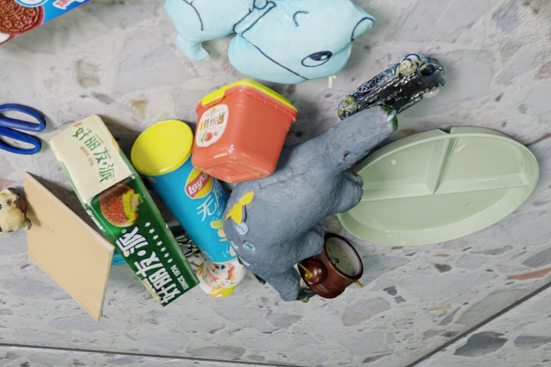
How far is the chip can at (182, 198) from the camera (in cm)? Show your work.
Edges: (151, 125), (226, 262)
Real span across the view ≈ 18.6 cm
Apparent span = √((226 - 151)² + (262 - 125)²) = 156 px
Focal length ≈ 540 px
Distance = focal length · real span / apparent span = 540 · 18.6 / 156 = 64.4 cm
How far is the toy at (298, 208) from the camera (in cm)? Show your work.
Edges: (388, 106), (274, 288)
Real span across the view ≈ 23.7 cm
Apparent span = √((388 - 274)² + (288 - 106)²) = 215 px
Distance = focal length · real span / apparent span = 540 · 23.7 / 215 = 59.5 cm
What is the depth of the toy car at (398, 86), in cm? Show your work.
Edges: (338, 116), (441, 64)
Real span across the view ≈ 11.3 cm
Apparent span = √((441 - 338)² + (116 - 64)²) = 115 px
Distance = focal length · real span / apparent span = 540 · 11.3 / 115 = 53.1 cm
